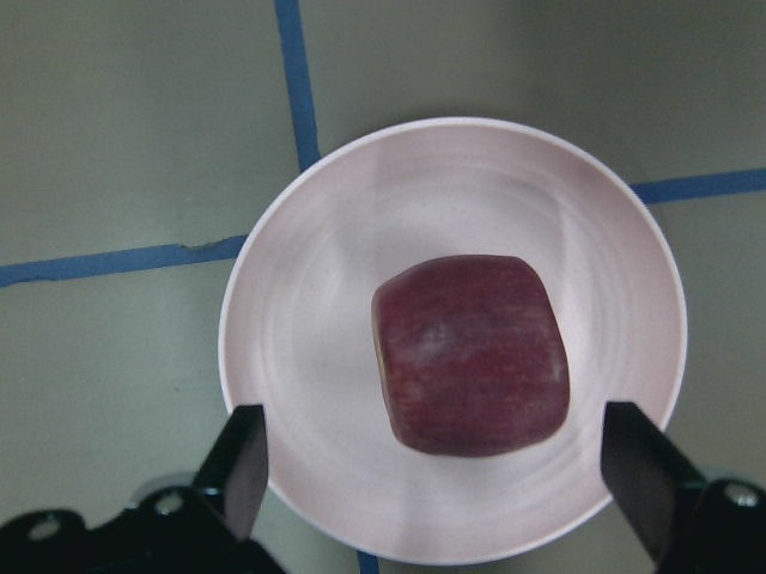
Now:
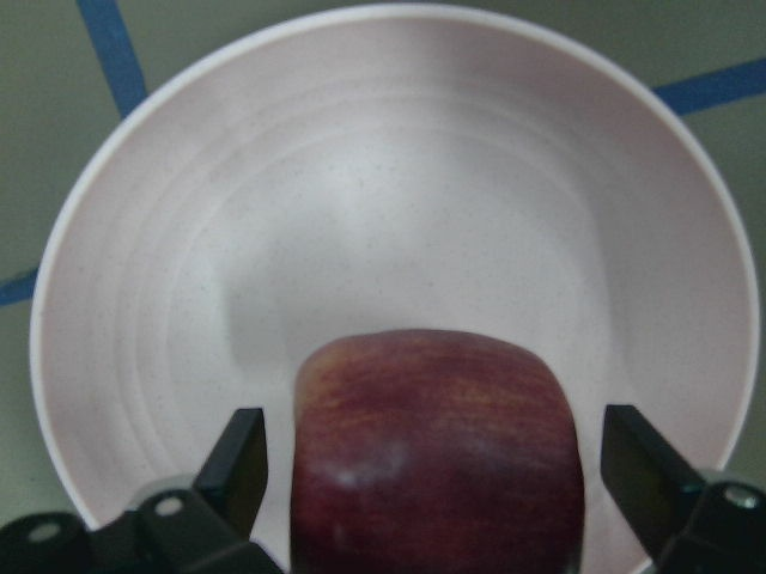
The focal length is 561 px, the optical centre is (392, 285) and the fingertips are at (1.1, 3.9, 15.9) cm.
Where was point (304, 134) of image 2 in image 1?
[411, 182]
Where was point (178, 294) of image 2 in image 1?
[310, 272]
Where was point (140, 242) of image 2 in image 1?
[296, 235]
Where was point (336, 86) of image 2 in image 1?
[439, 159]
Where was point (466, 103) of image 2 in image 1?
[514, 176]
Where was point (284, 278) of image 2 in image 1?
[379, 269]
